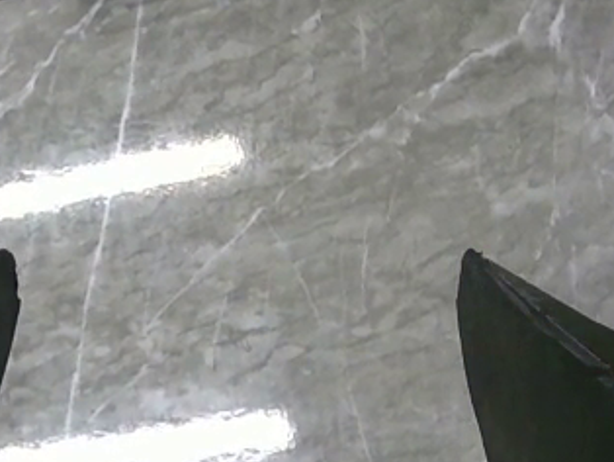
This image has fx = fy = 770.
<question>Distance of the spot at pixel (x=325, y=18) from camera < 22 cm? (yes/no)</question>
<answer>no</answer>
<question>How far into the scene is the spot at pixel (x=366, y=147), counting from the camera, in centimetres? Just the number.</question>
<answer>39.5</answer>
<question>Calculate the distance from the spot at pixel (x=143, y=271) to the spot at pixel (x=325, y=18). Answer in centimetres. Just the number.</question>
<answer>16.6</answer>
